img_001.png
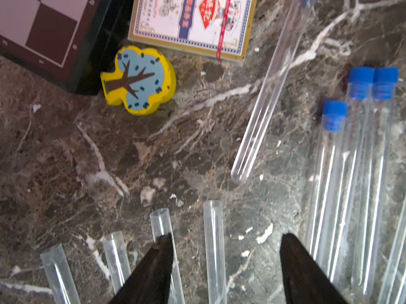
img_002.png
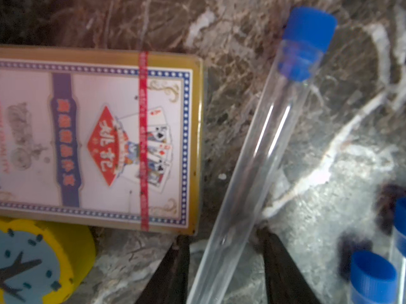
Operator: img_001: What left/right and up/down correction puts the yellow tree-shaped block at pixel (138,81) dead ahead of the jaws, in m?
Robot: left: 0.065 and up: 0.040
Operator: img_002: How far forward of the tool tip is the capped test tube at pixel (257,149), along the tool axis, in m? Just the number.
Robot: 0.013
